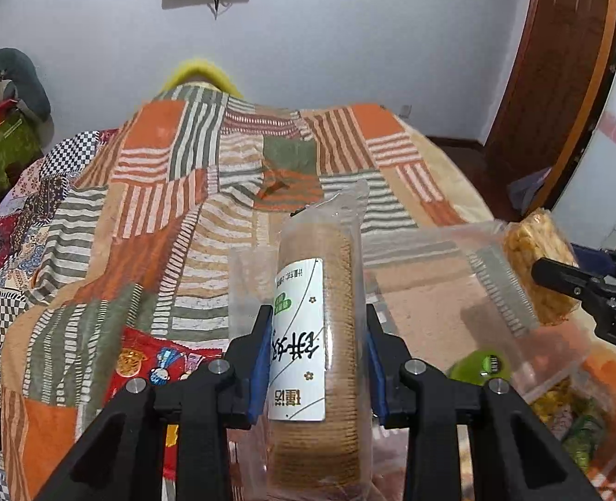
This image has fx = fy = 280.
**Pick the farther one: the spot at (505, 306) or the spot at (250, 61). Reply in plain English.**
the spot at (250, 61)

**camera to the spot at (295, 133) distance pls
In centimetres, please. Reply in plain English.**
That's 57cm.

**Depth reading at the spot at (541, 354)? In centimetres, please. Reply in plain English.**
That's 20cm.

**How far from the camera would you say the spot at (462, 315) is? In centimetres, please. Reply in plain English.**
Somewhere near 24cm.

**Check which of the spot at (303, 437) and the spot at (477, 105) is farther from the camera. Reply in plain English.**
It's the spot at (477, 105).

